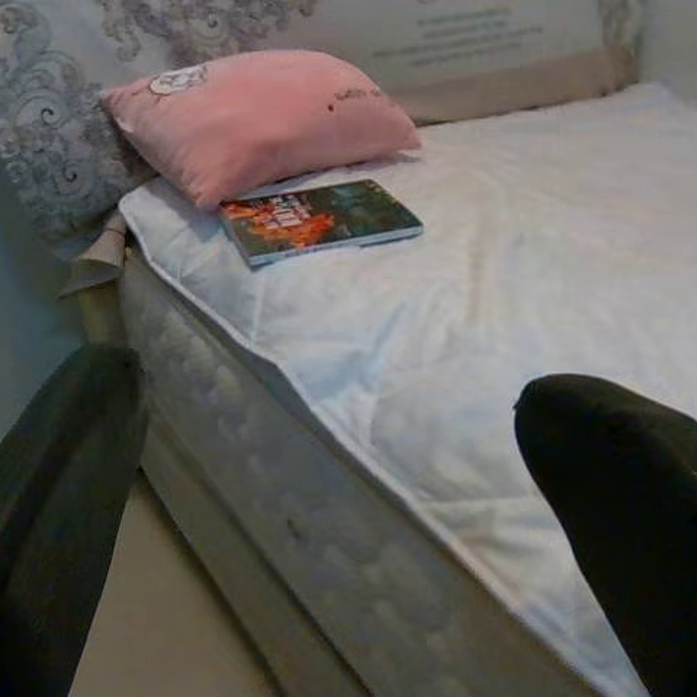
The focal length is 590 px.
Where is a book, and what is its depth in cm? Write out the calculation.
Pixel: (321, 218)
Edge pixels: (231, 237), (402, 204)
Size in the image = √((402 - 231)² + (237 - 204)²) = 174 px
Physical size ≈ 20.1 cm
Distance = focal length · physical size / size in the image = 590 · 20.1 / 174 = 68.2 cm
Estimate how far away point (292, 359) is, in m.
0.492
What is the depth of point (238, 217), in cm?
68.5
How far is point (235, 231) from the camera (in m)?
0.663
